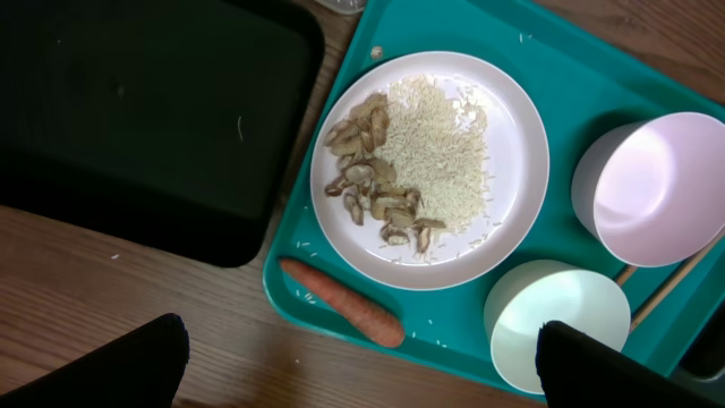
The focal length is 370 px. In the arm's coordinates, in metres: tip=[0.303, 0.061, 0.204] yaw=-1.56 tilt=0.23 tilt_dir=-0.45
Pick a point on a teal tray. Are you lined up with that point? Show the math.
Teal tray: at (595, 91)
Spot straight below the gripper: (336, 183)
Offset right in the image ≈ 0.210 m
Offset up in the image ≈ 0.073 m
Image right, in the arm's axes = (cos(yaw), sin(yaw)) = (cos(-1.56), sin(-1.56)) = (0.011, -1.000)
Image up, in the arm's axes = (-sin(yaw), cos(yaw)) = (1.000, 0.011)
Move = offset right × image right + offset up × image up = 0.210 × (0.011, -1.000) + 0.073 × (1.000, 0.011) = (0.075, -0.209) m
Goal = tip + move = (0.303, 0.061) + (0.075, -0.209) = (0.378, -0.148) m
Length of the move = √(0.075² + (-0.209)²) = 0.222 m
Lined up (within 0.02 m)? 0.222 ≥ 0.02, so no
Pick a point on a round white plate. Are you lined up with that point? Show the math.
Round white plate: at (465, 255)
Spot straight below the gripper: (336, 183)
Offset right in the image ≈ 0.111 m
Offset up in the image ≈ -0.066 m
Image right, in the arm's axes = (cos(yaw), sin(yaw)) = (cos(-1.56), sin(-1.56)) = (0.011, -1.000)
Image up, in the arm's axes = (-sin(yaw), cos(yaw)) = (1.000, 0.011)
Move = offset right × image right + offset up × image up = 0.111 × (0.011, -1.000) + (-0.066) × (1.000, 0.011) = (-0.065, -0.112) m
Goal = tip + move = (0.303, 0.061) + (-0.065, -0.112) = (0.238, -0.051) m
Length of the move = √((-0.065)² + (-0.112)²) = 0.129 m
Lined up (within 0.02 m)? 0.129 ≥ 0.02, so no
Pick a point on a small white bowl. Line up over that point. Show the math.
Small white bowl: at (648, 185)
Spot straight below the gripper: (336, 183)
Offset right in the image ≈ 0.272 m
Offset up in the image ≈ -0.005 m
Image right, in the arm's axes = (cos(yaw), sin(yaw)) = (cos(-1.56), sin(-1.56)) = (0.011, -1.000)
Image up, in the arm's axes = (-sin(yaw), cos(yaw)) = (1.000, 0.011)
Move = offset right × image right + offset up × image up = 0.272 × (0.011, -1.000) + (-0.005) × (1.000, 0.011) = (-0.002, -0.272) m
Goal = tip + move = (0.303, 0.061) + (-0.002, -0.272) = (0.301, -0.211) m
Length of the move = √((-0.002)² + (-0.272)²) = 0.272 m
Already lined up (within 0.02 m)? 0.272 ≥ 0.02, so no
